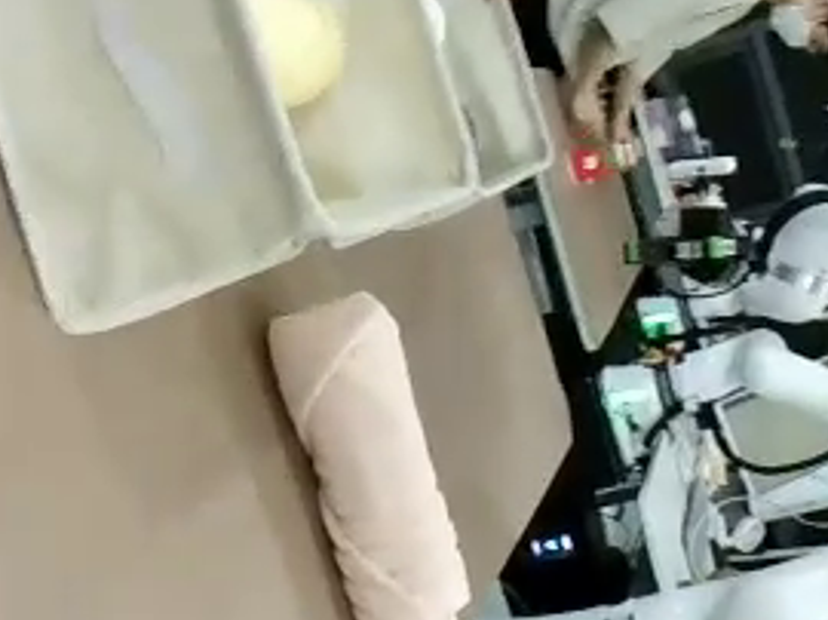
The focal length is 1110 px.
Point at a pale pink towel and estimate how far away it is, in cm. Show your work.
Location: (335, 351)
Edge pixels: (319, 491), (431, 459)
Apparent span = sqrt((431 - 319)**2 + (491 - 459)**2) = 116 px
Real span ~ 6.8 cm
Depth = focal length * real span / apparent span = 1110 * 6.8 / 116 = 65.1 cm
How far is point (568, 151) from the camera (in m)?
2.41
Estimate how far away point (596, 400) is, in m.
2.24
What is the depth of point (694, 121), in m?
4.61
